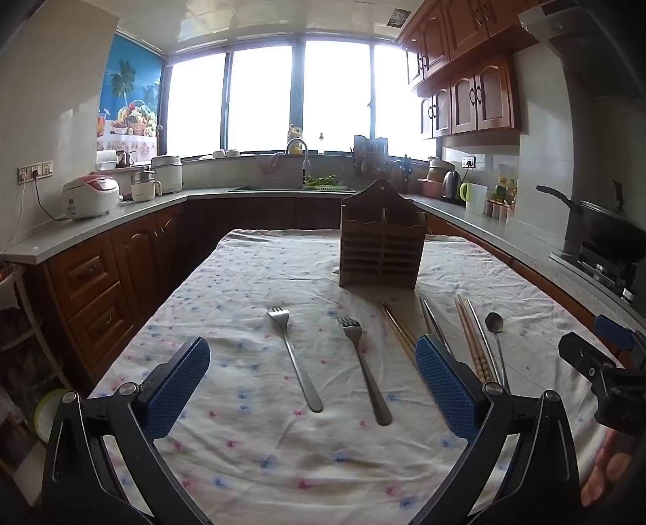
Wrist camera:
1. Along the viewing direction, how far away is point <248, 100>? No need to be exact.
Approximately 185 cm.
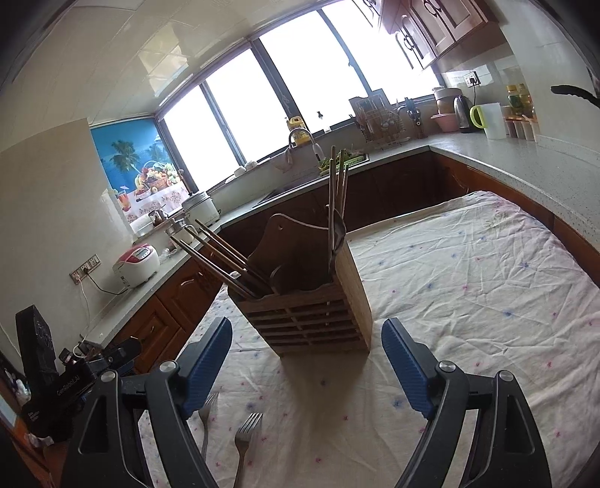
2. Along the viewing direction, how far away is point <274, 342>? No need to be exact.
Approximately 31 cm.
